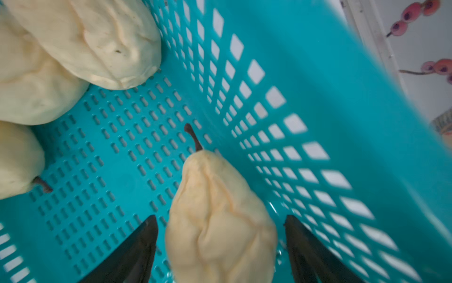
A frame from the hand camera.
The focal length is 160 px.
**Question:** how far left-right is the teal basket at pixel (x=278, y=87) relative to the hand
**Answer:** Right by 1.7 cm

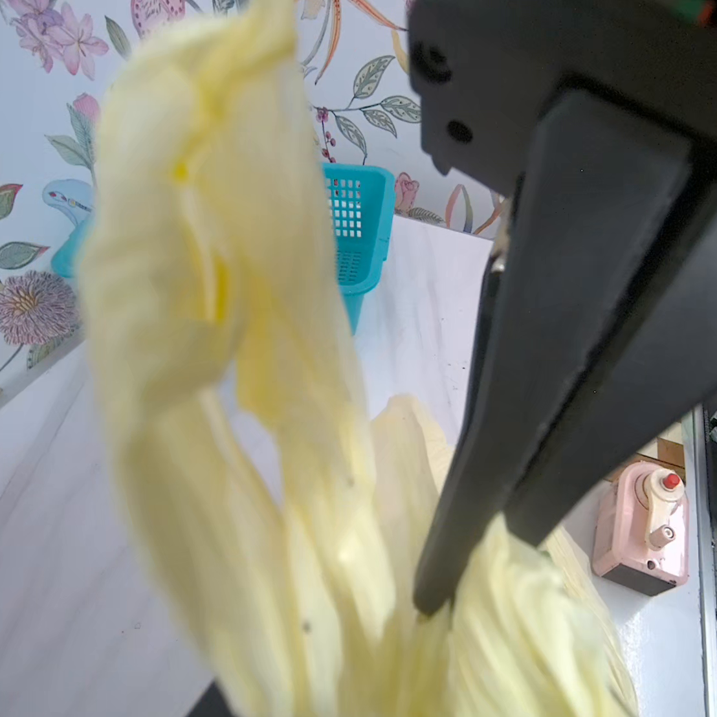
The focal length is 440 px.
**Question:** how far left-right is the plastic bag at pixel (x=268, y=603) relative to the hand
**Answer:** Left by 2.3 cm

